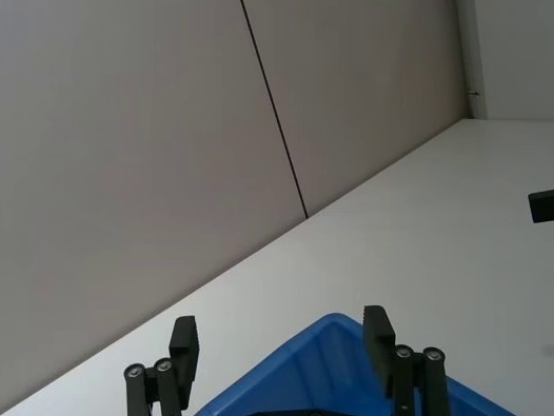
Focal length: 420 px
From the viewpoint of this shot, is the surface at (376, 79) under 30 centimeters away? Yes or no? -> No.
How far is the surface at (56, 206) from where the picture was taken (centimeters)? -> Looks like 43.4 centimeters.
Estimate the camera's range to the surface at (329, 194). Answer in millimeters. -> I'd estimate 667 millimeters.
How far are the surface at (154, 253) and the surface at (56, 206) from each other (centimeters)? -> My estimate is 12.8 centimeters.
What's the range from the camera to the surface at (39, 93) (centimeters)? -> That's 40.3 centimeters.
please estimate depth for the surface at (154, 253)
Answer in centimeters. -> Close to 51.2 centimeters.
